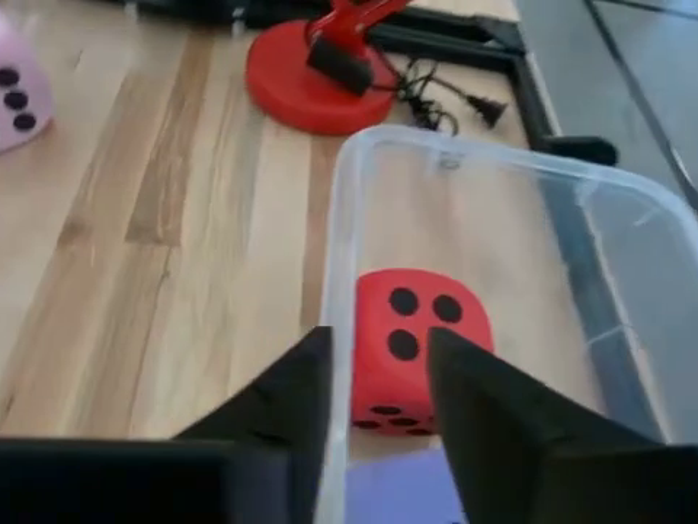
How far is the spot at pixel (90,376) from me, looking through this camera in cm?
28.3 cm

Depth-wise, how much farther is the spot at pixel (163,70) than the spot at pixel (425,469) in cm?
22.8 cm

Do you think the spot at pixel (217,134) or the spot at pixel (306,418) is closer to the camera?
the spot at pixel (306,418)

what is distance of the spot at pixel (259,45) to the camera
In cm, please.
45.0 cm

From the camera's point of view, is the spot at pixel (557,386) more than 60 cm away? Write 1 for yes and 0 for no.
0

Can you estimate how far the spot at pixel (425,469) is from the spot at pixel (90,376) in cm?
20.5 cm

How far are the spot at pixel (217,134) and the spot at pixel (557,386) from each other in cm?
34.1 cm

